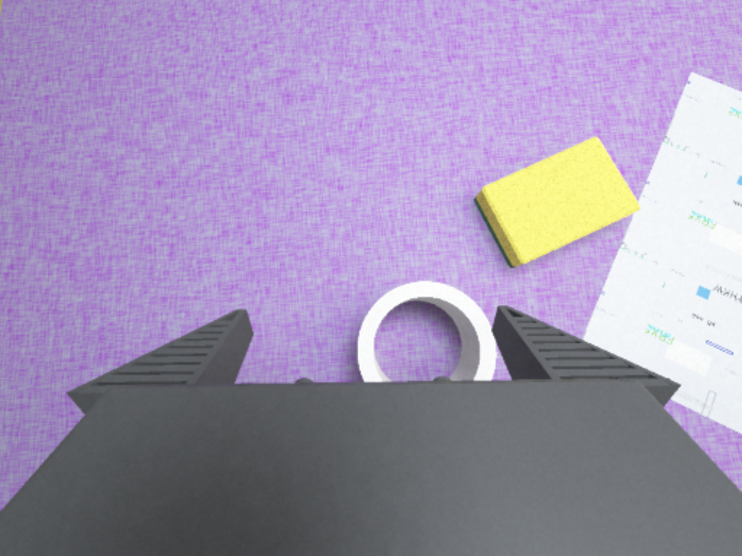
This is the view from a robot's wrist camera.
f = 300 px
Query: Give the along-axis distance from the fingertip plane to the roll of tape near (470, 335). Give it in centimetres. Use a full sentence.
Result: Depth-wise, along the approach, the roll of tape near (470, 335) lies in front of the fingers by 7.5 centimetres.
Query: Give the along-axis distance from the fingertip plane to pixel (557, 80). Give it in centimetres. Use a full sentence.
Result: Depth-wise, along the approach, pixel (557, 80) lies in front of the fingers by 25.1 centimetres.
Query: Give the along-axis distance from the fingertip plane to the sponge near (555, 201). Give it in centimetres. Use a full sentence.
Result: Depth-wise, along the approach, the sponge near (555, 201) lies in front of the fingers by 14.7 centimetres.
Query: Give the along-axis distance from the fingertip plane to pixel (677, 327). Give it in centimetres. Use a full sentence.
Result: Depth-wise, along the approach, pixel (677, 327) lies in front of the fingers by 9.7 centimetres.
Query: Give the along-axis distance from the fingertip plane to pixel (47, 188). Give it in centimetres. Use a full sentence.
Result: Depth-wise, along the approach, pixel (47, 188) lies in front of the fingers by 19.2 centimetres.
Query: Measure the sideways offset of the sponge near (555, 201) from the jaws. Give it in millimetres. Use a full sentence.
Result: The off-center distance of the sponge near (555, 201) from the gripper centerline is 153 millimetres to the right.
